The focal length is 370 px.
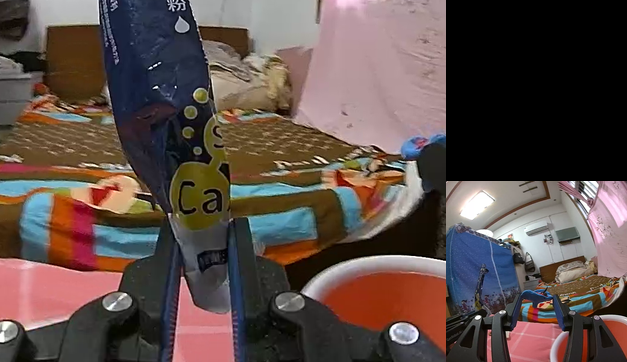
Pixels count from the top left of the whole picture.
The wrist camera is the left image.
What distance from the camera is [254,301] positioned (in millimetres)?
83

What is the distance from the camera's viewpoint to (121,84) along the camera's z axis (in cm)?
10.6

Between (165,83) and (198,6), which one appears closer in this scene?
(165,83)

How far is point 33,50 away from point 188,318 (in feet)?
8.147

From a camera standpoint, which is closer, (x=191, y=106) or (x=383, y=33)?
(x=191, y=106)

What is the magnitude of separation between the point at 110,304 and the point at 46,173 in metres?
0.871

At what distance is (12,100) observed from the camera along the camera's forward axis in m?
1.834

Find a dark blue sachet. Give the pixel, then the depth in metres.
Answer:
(156, 69), 0.103 metres

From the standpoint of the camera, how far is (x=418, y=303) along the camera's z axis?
40.6cm

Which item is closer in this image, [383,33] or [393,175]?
[393,175]

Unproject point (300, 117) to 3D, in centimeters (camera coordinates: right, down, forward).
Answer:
(38.7, -31.2, 179.8)

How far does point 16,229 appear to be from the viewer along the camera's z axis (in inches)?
20.12

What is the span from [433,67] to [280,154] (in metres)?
0.654

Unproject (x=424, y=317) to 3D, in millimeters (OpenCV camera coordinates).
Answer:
(257, 180, 402)

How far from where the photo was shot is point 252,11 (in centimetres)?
257.1

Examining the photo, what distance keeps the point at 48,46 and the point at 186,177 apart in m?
2.480

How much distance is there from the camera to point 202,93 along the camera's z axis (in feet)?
0.356

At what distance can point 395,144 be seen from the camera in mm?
1323
